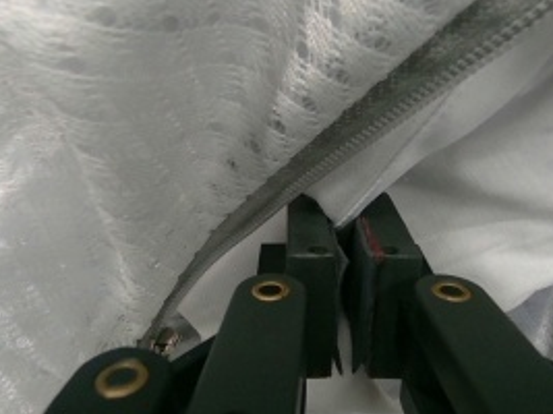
Query: What is the depth value of the surface at (491, 228) in centimetres? Format: JSON
Result: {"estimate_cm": 10.5}
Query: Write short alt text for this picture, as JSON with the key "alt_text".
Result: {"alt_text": "Black gripper jaws against pale fabric beside a grey zipper"}
Query: Tell me the distance between the camera and the surface at (363, 185). (Unit: centimetres) Format: JSON
Result: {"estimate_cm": 9.2}
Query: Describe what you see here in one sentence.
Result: A black two-jawed gripper reaches into white fabric next to a long grey zipper, with textured, patterned material on one side and smoother material on the other.
Query: Judge whether the white cloth near (514, 189) lies more than 8 centimetres away from the camera. Format: JSON
Result: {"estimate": true}
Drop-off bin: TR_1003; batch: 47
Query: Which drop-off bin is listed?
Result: The drop-off bin is TR_1003.
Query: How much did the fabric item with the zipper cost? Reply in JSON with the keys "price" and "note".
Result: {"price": null, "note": "The photo can't show what the item cost."}
